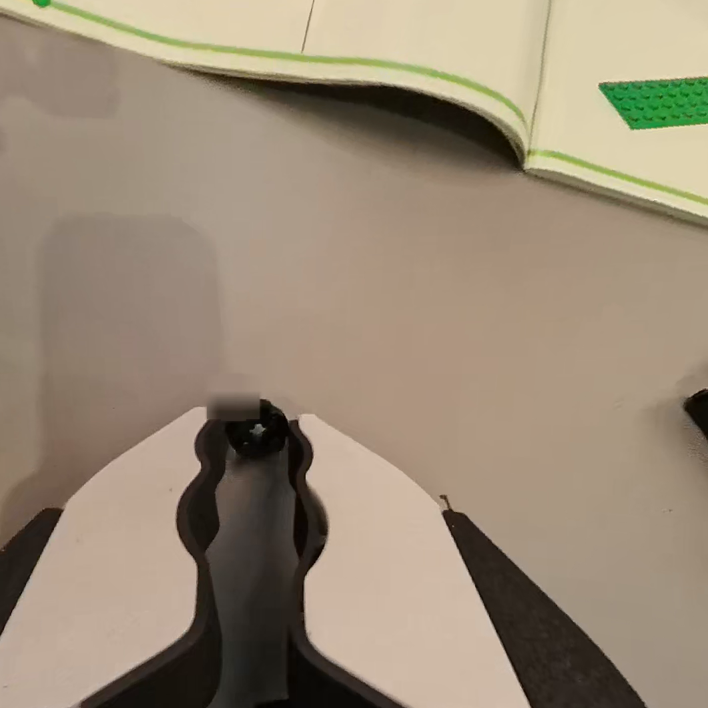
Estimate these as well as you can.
- Estimate the distance from the camera to the spot at (299, 397). Round it.
- 15 centimetres
- checking depth order, the spot at (357, 524) or the spot at (244, 558) nearer the camera?
- the spot at (357, 524)
- Which of the spot at (263, 69) and the spot at (41, 426) is the camera farther from?
- the spot at (263, 69)
